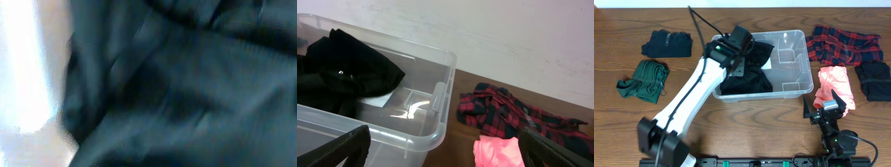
[INFO] point <287, 135> camera distance (m): 0.238
[INFO] Distance (the black garment at <207, 63>, point <287, 135>) (m): 0.077
[INFO] point <14, 125> or the black garment at <207, 63> farther away: point <14, 125>
[INFO] point <145, 60> camera range (m): 0.233
